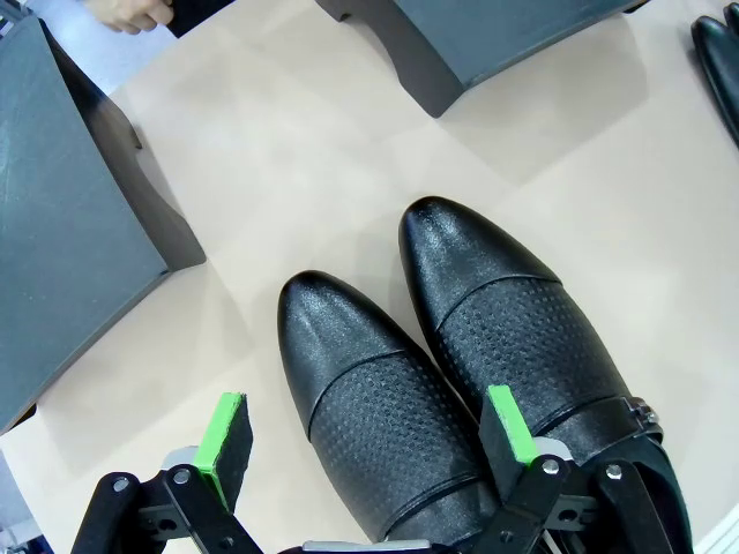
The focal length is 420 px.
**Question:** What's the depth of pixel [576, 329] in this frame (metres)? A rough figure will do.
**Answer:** Estimated at 0.20 m.

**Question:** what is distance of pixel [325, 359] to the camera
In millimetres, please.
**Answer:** Its depth is about 212 mm.

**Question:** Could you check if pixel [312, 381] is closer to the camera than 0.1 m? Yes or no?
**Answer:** No.

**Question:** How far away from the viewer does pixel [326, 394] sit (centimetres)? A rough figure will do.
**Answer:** About 21 cm.

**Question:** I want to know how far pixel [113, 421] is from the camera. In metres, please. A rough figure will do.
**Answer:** Approximately 0.27 m.

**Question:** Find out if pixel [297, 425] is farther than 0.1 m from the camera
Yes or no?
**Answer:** Yes.

